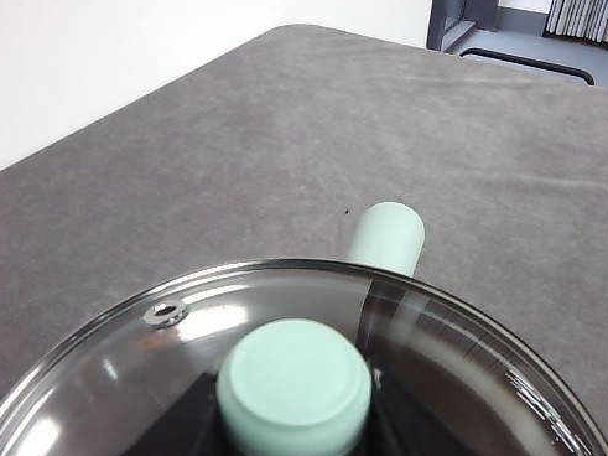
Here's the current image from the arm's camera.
Measured from the camera, pixel (143, 260) is 0.411 m away.
Measured from the camera, pixel (240, 139) is 0.557 m away.
Measured from the camera, the lid located at (77, 394) is 0.148 m away.
Measured from the camera, pixel (81, 312) is 0.368 m away.
Measured from the camera, pixel (233, 248) is 0.424 m away.
